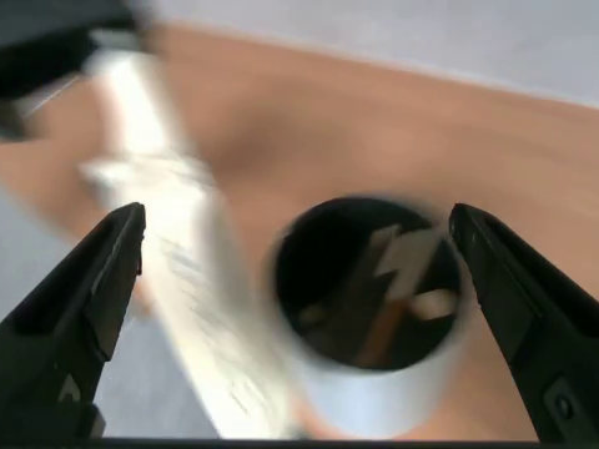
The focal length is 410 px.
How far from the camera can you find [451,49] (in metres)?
0.672

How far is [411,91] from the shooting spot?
73.9 centimetres

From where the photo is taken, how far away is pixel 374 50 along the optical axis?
0.756m

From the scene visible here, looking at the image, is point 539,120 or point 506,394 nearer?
point 506,394

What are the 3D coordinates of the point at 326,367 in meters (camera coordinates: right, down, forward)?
(0.017, 0.095, 0.274)

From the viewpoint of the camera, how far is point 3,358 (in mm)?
67

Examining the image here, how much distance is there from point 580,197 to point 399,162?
9.47 inches

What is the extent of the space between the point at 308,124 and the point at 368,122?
0.109 meters

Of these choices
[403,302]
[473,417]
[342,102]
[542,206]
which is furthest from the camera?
[342,102]

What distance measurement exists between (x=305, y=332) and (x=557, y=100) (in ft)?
1.932

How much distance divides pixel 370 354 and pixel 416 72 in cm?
61.1

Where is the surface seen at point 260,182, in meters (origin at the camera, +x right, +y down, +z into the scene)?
(-0.067, -0.069, 0.682)

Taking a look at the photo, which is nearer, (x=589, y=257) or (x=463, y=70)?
(x=589, y=257)

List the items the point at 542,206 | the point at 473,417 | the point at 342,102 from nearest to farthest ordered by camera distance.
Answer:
the point at 473,417, the point at 542,206, the point at 342,102

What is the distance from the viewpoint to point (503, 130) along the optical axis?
652 millimetres

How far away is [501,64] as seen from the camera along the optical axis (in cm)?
64.6

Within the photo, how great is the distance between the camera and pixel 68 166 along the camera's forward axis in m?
0.815

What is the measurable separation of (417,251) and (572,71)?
1.541ft

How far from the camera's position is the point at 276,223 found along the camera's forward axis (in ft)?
2.012

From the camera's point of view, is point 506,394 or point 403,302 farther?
point 506,394

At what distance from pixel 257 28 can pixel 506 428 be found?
0.837 metres

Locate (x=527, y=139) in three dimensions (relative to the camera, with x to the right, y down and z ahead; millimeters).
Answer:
(341, -129, 641)

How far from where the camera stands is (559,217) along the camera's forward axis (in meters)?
0.548
